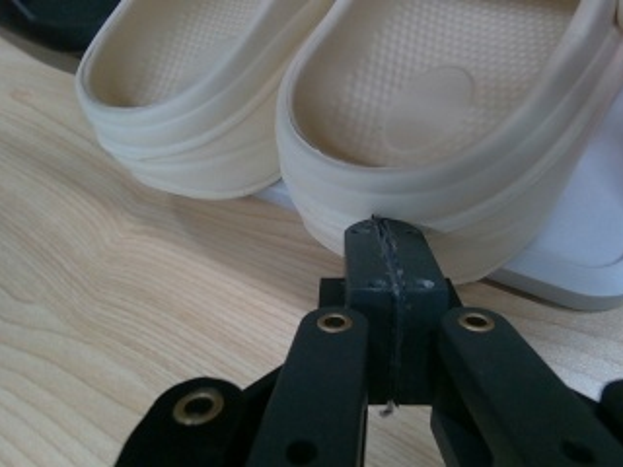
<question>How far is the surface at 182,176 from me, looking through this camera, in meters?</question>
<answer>0.157 m</answer>
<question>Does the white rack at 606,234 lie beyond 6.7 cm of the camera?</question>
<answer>yes</answer>
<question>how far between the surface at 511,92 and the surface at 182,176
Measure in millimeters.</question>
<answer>114 mm</answer>
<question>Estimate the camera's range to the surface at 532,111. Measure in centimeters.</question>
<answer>9.4 cm</answer>
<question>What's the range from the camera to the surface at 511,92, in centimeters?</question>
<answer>12.5 cm</answer>
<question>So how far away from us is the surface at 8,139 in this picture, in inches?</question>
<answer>10.8 in</answer>
